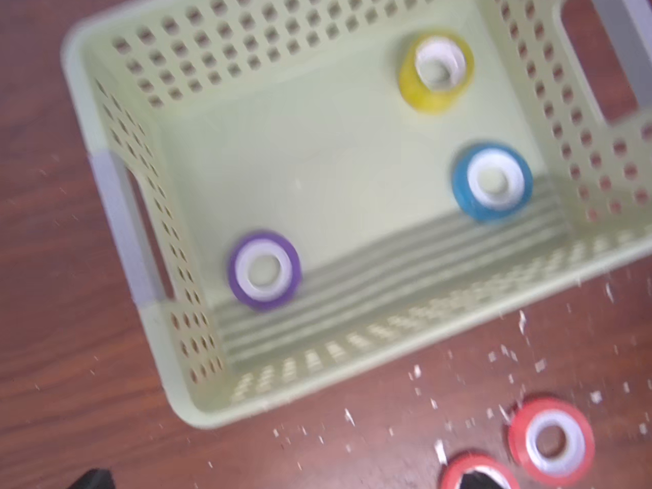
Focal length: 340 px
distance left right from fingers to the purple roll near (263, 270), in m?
left 0.018
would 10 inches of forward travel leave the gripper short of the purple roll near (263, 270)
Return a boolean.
false
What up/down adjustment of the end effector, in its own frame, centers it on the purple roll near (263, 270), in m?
down 0.023
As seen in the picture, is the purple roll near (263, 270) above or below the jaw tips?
above
